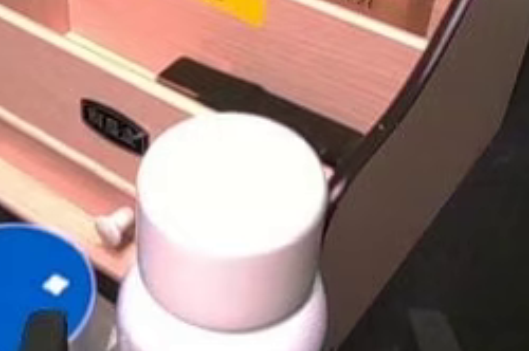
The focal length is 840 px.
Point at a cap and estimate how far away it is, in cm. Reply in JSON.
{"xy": [233, 195], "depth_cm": 15.0}
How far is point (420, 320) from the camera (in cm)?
15.5
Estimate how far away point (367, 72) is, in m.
0.275
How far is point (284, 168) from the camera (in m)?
0.155
